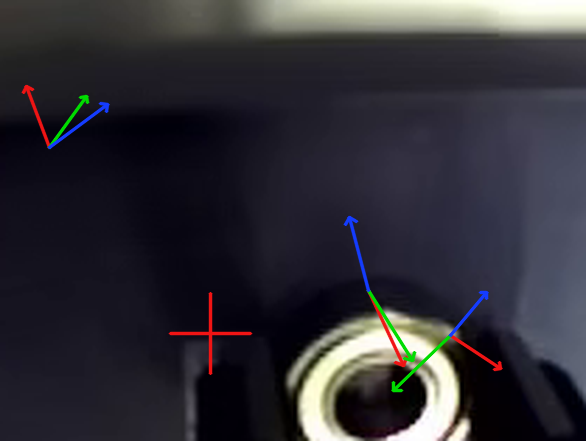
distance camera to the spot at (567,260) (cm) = 18
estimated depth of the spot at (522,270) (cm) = 18
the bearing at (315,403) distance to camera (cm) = 17
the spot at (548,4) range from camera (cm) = 17
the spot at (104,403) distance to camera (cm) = 18
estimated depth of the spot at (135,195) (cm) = 17
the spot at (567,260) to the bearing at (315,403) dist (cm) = 5
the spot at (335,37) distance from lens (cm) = 17
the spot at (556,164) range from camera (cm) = 17
